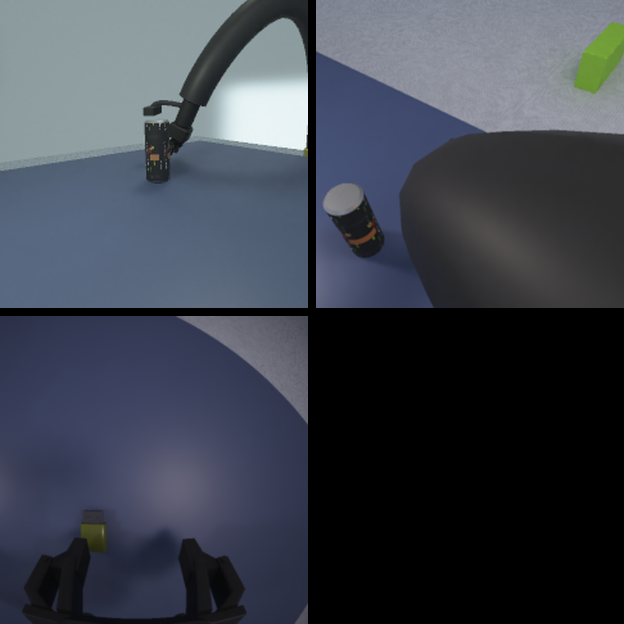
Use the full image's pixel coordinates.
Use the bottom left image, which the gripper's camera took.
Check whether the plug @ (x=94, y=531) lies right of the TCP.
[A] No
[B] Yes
[A]
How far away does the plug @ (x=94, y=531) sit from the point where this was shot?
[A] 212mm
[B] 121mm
[B]
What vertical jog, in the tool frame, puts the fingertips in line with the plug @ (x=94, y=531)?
7mm up
